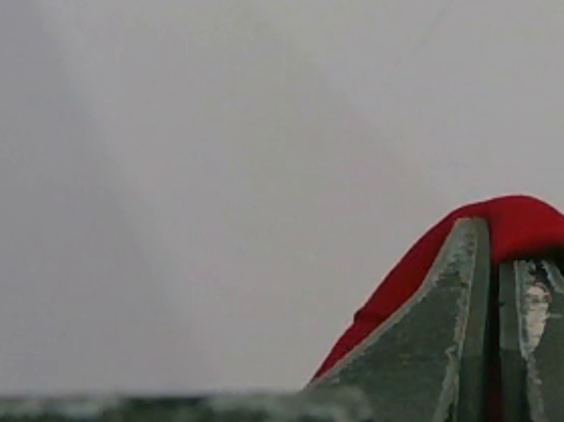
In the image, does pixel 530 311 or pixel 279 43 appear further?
pixel 279 43

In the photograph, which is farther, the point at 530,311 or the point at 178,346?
the point at 178,346

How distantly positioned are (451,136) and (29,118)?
194 millimetres

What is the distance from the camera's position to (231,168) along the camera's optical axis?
435 millimetres

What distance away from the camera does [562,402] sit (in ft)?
0.241

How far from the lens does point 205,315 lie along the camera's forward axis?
441mm

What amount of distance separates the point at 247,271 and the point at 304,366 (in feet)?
0.178

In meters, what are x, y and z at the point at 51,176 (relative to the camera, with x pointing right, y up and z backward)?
(-0.100, 0.017, -0.433)

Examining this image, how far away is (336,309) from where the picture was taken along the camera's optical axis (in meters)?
0.443

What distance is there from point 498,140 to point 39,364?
23.6cm

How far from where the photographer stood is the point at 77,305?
1.438ft

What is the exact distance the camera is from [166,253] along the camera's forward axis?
1.437 ft

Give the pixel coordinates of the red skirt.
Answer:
[524,215]

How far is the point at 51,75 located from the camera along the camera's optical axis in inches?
16.86

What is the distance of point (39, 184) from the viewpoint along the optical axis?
433 millimetres

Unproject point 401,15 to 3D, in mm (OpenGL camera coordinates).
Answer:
(58, 97, -427)

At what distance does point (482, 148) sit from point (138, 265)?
17.2 cm
